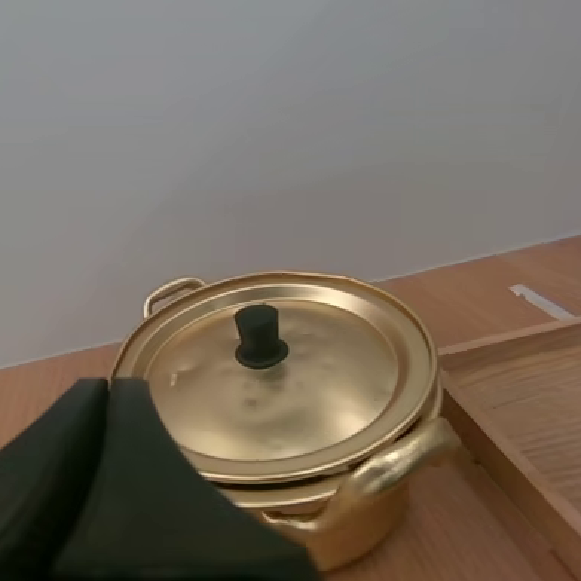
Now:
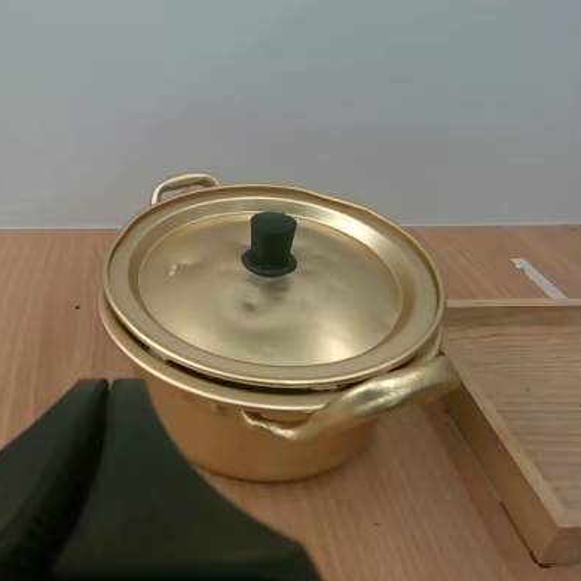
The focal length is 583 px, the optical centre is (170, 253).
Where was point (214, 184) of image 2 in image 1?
[200, 285]
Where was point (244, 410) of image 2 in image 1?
[264, 511]
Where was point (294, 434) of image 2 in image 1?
[316, 525]
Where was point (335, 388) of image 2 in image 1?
[346, 469]
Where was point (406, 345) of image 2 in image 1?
[408, 408]
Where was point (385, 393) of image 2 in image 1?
[388, 468]
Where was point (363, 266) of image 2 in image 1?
[354, 336]
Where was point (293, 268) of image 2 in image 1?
[286, 354]
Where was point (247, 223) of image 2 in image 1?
[233, 320]
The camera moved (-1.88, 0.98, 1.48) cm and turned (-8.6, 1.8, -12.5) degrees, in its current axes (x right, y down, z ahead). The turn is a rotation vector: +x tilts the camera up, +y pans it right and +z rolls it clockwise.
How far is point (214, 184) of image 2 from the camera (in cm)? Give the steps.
In image 1: (200, 285)
Lens distortion: small
Corrected for the turn = (200, 285) rotated by (8.6, -1.8, 12.5) degrees = (184, 202)
Parallax in x = 184 − 214 = -30 px
Pixels from centre = 184 − 170 = 14 px
Depth = (focal length × move right − pixels from centre × move ahead) / parallax = (583 × (-1.88) − 14 × 1.48) / (-30) = (-1096.04 − 20.72) / (-30) = -1116.76 / (-30) = 37.2 cm
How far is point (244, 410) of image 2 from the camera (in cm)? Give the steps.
In image 1: (264, 511)
Lens distortion: small
Corrected for the turn = (264, 511) rotated by (8.6, -1.8, 12.5) degrees = (195, 423)
Parallax in x = 195 − 244 = -49 px
Pixels from centre = 195 − 170 = 25 px
Depth = (focal length × move right − pixels from centre × move ahead) / parallax = (583 × (-1.88) − 25 × 1.48) / (-49) = (-1096.04 − 37) / (-49) = -1133.04 / (-49) = 23.1 cm
